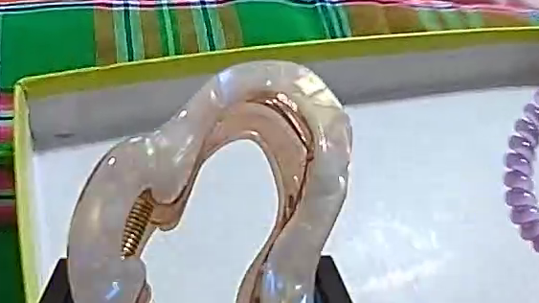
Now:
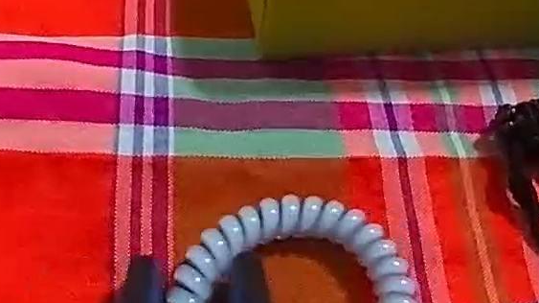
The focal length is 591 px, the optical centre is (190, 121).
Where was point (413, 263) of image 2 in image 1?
out of view
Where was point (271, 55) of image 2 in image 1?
out of view
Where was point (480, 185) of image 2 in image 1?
out of view
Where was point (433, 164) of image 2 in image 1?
out of view
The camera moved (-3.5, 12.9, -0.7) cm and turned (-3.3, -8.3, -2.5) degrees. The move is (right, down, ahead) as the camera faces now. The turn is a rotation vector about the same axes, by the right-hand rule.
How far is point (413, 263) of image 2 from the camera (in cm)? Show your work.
Same point in image 1: out of view, so can't triangulate
Depth ≈ 12.9 cm
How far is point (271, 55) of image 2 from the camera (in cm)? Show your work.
Same point in image 1: out of view, so can't triangulate
Depth ≈ 16.0 cm
